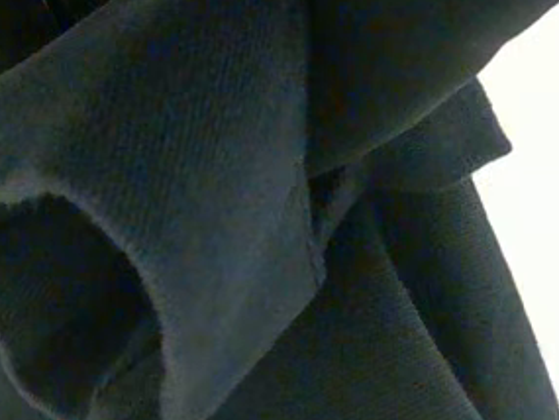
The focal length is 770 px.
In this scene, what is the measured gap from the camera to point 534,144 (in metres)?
0.747

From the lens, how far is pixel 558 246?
56.1cm

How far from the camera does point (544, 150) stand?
2.353 feet

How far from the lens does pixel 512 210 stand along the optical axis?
0.664 meters

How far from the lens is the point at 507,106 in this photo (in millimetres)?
873
